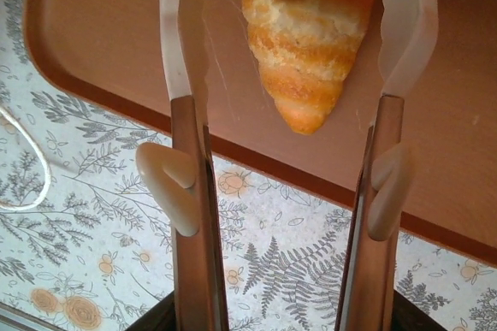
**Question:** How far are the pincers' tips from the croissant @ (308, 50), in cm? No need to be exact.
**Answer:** Approx. 12 cm

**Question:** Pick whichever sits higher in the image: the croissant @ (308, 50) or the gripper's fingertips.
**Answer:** The croissant @ (308, 50)

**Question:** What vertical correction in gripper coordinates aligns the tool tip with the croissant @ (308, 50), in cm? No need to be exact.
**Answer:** 6 cm up

